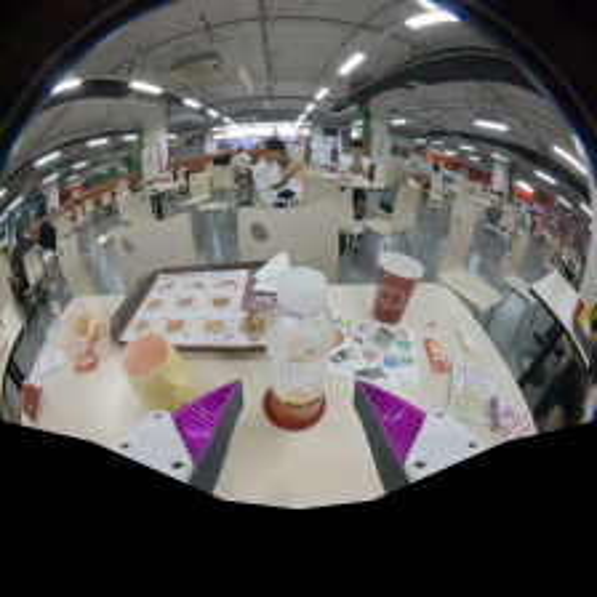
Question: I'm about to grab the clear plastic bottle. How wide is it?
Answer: 56 mm

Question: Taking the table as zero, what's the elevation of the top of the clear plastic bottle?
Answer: 207 mm

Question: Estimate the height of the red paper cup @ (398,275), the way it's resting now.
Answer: 117 mm

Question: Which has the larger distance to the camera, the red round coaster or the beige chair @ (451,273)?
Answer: The beige chair

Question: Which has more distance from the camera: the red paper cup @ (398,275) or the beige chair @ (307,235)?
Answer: The beige chair

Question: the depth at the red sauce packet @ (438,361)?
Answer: 360 mm

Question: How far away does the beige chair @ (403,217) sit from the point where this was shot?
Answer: 1722 mm

